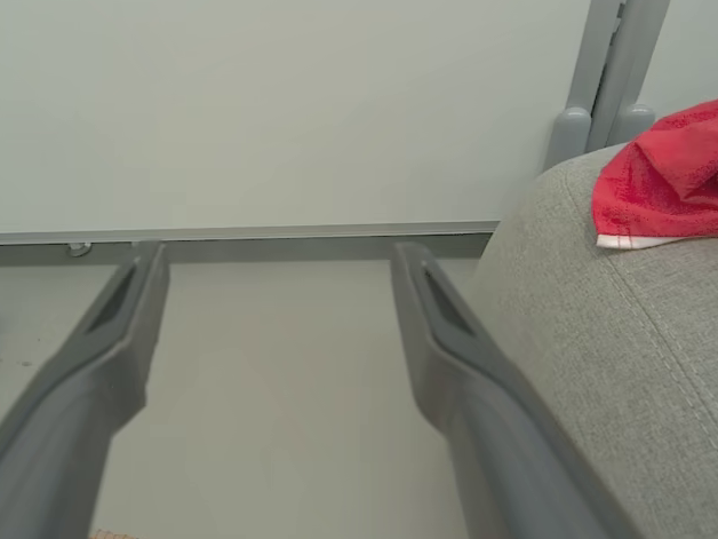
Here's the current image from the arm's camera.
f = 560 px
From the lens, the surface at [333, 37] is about 57.8 centimeters away.
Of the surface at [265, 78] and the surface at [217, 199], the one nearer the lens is the surface at [265, 78].
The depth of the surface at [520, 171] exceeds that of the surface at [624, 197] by 37.3 centimeters.
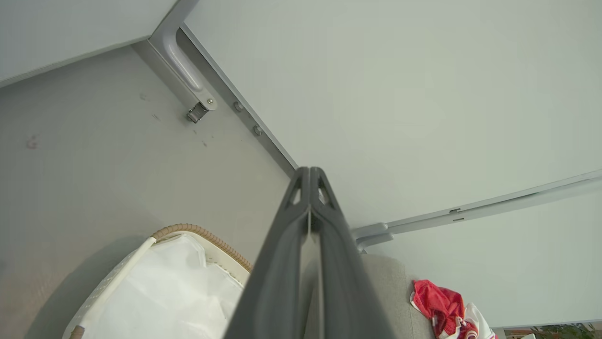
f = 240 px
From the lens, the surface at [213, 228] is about 56.4 centimeters away.
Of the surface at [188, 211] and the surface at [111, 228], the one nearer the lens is the surface at [111, 228].
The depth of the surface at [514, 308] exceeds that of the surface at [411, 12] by 61.3 centimeters.
